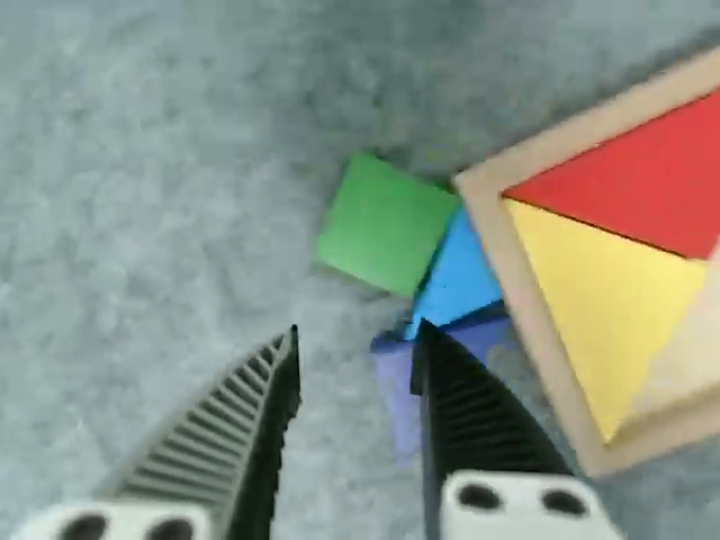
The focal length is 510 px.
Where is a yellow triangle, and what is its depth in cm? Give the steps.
Location: (619, 293)
Endpoints: (553, 322), (701, 262)
Size in the image = sqrt((701 - 553)^2 + (322 - 262)^2) = 160 px
True size ≈ 4.9 cm
Distance = focal length * true size / size in the image = 510 * 4.9 / 160 = 15.6 cm
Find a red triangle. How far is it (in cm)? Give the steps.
Location: (646, 186)
Endpoints: (611, 140), (662, 248)
Size in the image = sqrt((662 - 611)^2 + (248 - 140)^2) = 119 px
True size ≈ 3.8 cm
Distance = focal length * true size / size in the image = 510 * 3.8 / 119 = 16.3 cm
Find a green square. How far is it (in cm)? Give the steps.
Location: (386, 219)
Endpoints: (359, 278), (408, 175)
Size in the image = sqrt((408 - 359)^2 + (278 - 175)^2) = 114 px
True size ≈ 3.6 cm
Distance = focal length * true size / size in the image = 510 * 3.6 / 114 = 16.1 cm
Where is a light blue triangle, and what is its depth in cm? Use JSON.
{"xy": [461, 286], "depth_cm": 16.4}
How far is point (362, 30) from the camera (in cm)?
15.3
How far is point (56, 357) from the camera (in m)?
0.183
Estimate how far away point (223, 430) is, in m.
0.091
